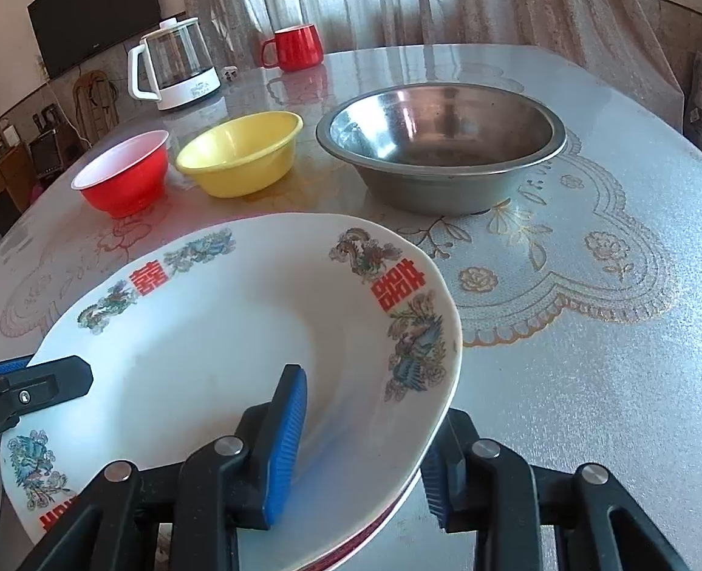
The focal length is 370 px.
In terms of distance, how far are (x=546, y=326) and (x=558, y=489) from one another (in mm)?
119

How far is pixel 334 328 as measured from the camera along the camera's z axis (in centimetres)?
16.3

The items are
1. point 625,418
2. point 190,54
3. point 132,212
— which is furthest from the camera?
point 190,54

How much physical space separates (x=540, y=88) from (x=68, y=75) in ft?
8.637

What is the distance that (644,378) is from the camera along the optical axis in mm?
136

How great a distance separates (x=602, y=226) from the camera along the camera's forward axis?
0.698ft

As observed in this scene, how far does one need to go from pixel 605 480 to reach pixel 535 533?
0.083ft

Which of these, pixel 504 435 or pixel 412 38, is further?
pixel 412 38

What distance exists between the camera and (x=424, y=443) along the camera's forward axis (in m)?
0.084

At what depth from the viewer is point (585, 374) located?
0.146 metres

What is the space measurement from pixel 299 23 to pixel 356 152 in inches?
66.81

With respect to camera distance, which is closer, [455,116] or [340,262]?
[340,262]

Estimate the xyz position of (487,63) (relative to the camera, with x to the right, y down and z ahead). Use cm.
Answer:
(23.5, -37.9, 52.7)

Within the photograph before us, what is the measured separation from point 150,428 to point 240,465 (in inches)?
4.09

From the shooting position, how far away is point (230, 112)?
50.4 centimetres

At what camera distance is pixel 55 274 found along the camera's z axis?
0.278 metres

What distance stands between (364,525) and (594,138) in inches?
15.59

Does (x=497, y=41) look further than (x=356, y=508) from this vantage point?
Yes

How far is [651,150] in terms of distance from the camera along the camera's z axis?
281 millimetres

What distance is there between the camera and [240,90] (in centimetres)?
60.2

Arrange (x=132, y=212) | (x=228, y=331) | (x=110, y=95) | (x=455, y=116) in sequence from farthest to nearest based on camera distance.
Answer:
(x=110, y=95) > (x=132, y=212) > (x=455, y=116) > (x=228, y=331)

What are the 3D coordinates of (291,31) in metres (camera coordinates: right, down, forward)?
(-0.114, -0.476, 0.578)

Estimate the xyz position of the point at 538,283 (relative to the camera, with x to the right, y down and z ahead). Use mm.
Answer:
(104, 0, 189)
